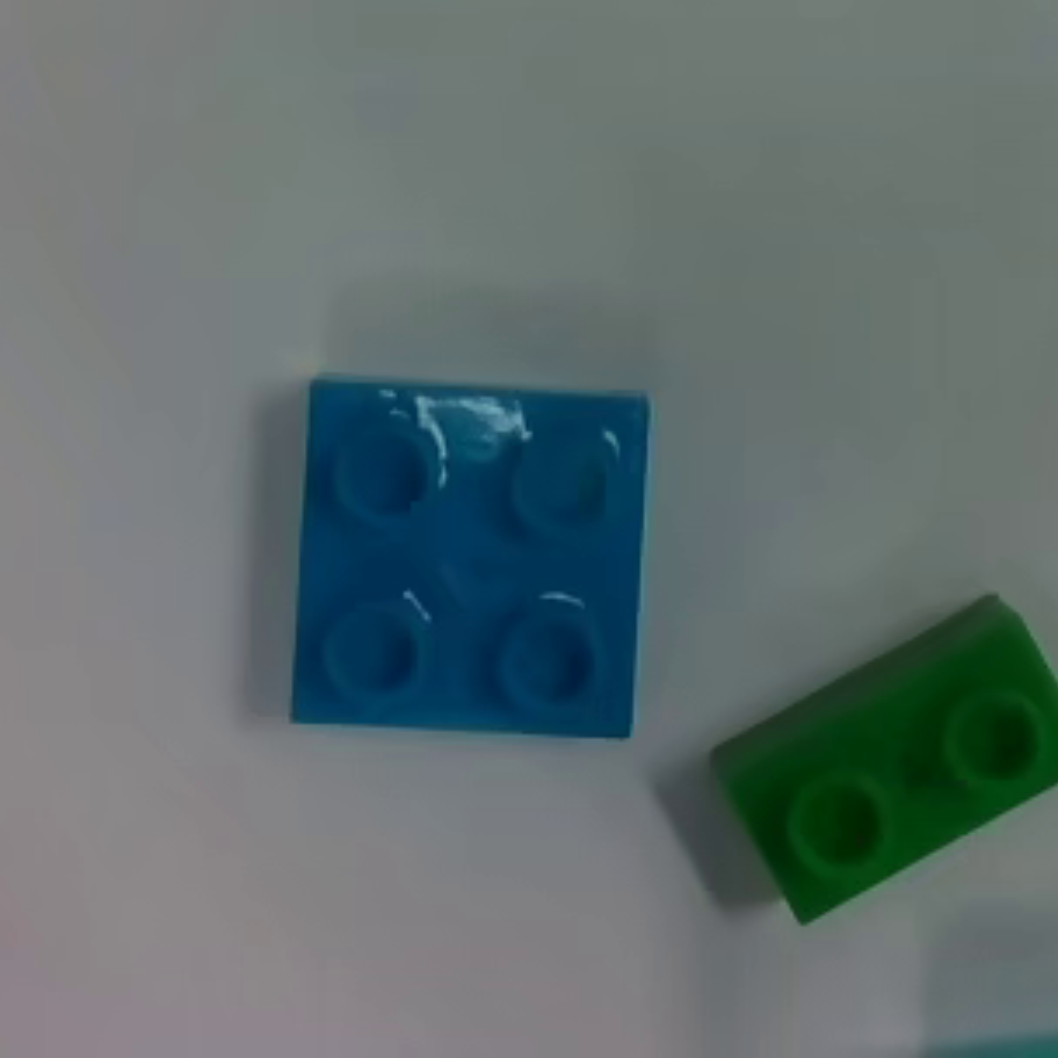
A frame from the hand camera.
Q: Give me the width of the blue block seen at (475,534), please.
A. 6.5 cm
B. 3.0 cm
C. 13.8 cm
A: B.
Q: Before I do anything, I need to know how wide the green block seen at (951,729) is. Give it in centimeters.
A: 1.7 cm.
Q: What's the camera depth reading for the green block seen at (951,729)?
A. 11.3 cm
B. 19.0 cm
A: B.
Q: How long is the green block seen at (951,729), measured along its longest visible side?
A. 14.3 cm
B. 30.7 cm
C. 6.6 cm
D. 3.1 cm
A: D.
